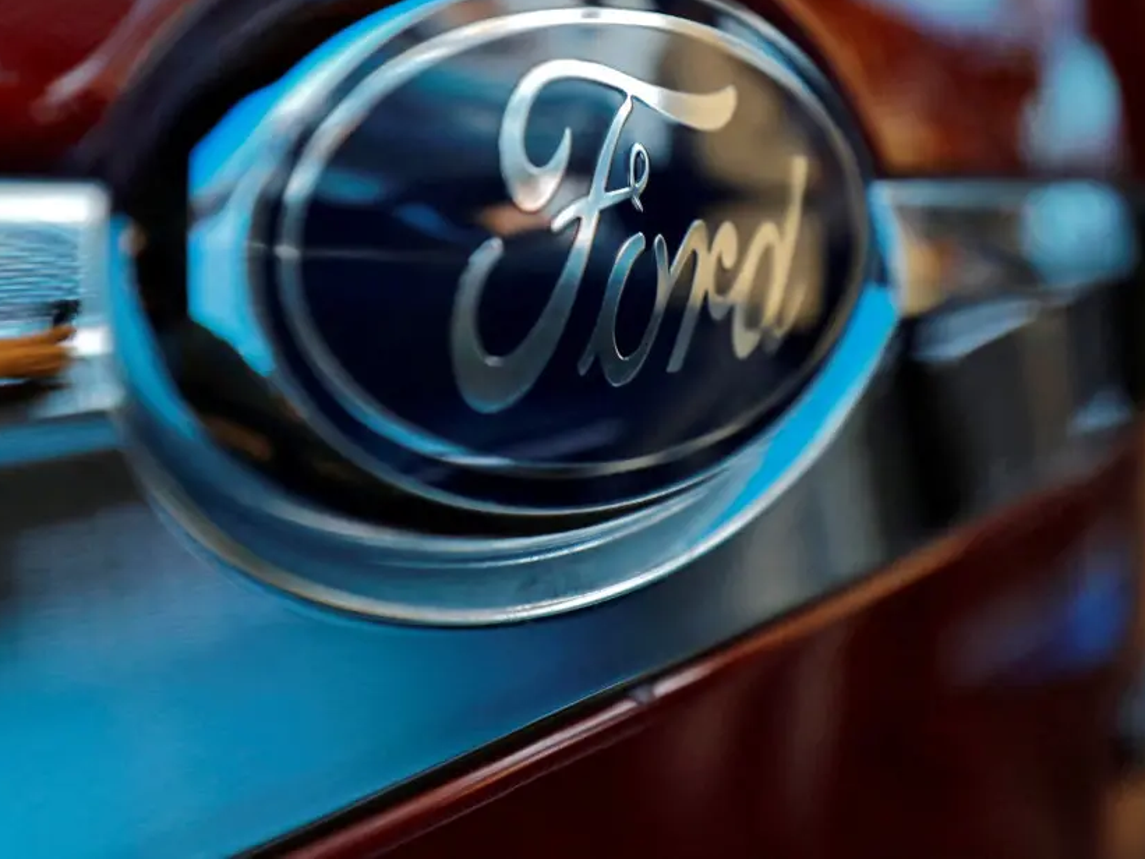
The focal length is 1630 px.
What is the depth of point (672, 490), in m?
0.379
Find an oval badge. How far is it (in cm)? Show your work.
Location: (554, 237)
Edges: (250, 272), (862, 195)
Size in pixels = √((862 − 250)² + (272 − 195)²) = 617 px
Physical size ≈ 12.9 cm
Depth = focal length × physical size ÷ size in pixels = 1630 × 12.9 ÷ 617 = 34.1 cm
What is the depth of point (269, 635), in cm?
32.0
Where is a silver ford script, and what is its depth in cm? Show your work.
Location: (698, 246)
Edges: (451, 317), (808, 173)
Size in pixels = √((808 − 451)² + (317 − 173)²) = 385 px
Physical size ≈ 8.3 cm
Depth = focal length × physical size ÷ size in pixels = 1630 × 8.3 ÷ 385 = 35.1 cm
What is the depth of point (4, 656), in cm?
29.2
